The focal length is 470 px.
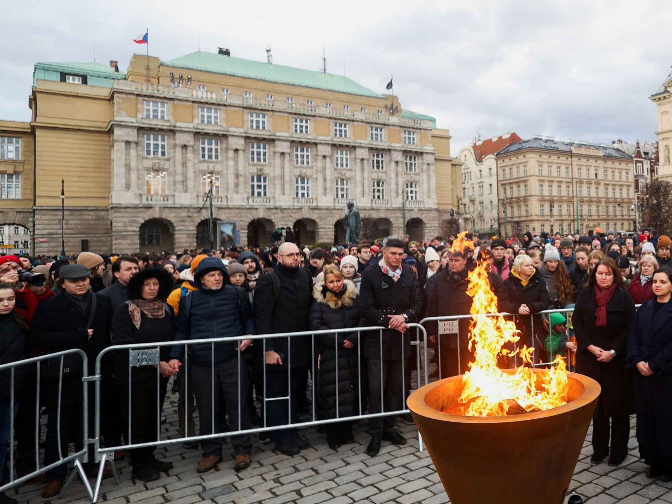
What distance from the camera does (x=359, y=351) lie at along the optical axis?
555 centimetres

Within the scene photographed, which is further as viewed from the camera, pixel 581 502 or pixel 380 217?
pixel 380 217

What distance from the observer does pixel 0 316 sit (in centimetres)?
437

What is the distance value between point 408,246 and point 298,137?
3526cm

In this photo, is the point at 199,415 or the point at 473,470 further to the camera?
the point at 199,415

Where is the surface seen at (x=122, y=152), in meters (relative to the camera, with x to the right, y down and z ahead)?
(-18.84, -8.82, 40.75)

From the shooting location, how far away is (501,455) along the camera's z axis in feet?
8.76

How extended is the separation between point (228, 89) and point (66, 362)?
49478 millimetres

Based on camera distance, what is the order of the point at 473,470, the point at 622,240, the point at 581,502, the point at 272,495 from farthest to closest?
the point at 622,240, the point at 272,495, the point at 581,502, the point at 473,470

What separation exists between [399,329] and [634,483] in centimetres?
258

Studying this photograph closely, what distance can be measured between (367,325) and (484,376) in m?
2.39

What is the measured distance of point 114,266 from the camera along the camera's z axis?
6.25 m

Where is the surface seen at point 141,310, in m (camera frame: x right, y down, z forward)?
(-2.11, 0.63, 5.02)

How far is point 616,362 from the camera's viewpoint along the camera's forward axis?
4.80 m

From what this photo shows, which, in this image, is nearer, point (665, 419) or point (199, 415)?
point (665, 419)

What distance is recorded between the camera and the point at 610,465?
4711 millimetres

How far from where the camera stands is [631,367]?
4.53 meters

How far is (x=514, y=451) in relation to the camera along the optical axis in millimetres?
2672

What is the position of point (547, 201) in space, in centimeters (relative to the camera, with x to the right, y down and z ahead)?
(3264, -778, 7249)

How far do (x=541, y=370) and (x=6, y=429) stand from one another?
478cm

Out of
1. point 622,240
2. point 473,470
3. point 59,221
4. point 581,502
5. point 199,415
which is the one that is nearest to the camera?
point 473,470

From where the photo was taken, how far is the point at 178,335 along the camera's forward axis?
5238 millimetres

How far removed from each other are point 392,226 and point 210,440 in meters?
50.2
